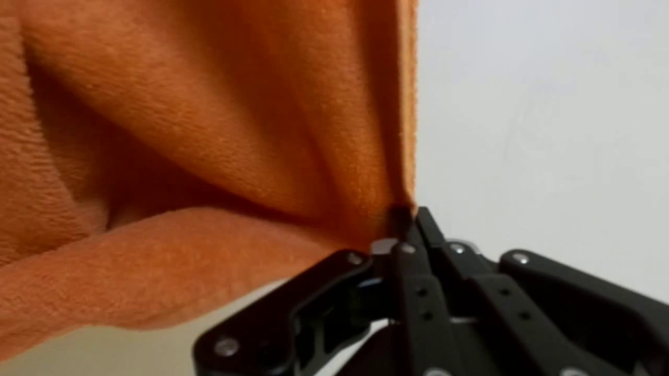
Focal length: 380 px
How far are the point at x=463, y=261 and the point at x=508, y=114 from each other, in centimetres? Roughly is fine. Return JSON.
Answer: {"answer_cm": 17}
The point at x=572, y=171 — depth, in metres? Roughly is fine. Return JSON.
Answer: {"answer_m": 0.26}
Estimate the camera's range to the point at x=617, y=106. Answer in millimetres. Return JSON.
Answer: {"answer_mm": 257}
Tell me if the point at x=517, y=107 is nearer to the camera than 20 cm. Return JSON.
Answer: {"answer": false}
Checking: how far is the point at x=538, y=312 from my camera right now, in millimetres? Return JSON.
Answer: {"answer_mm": 88}
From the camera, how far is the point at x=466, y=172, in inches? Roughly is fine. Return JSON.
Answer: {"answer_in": 10}
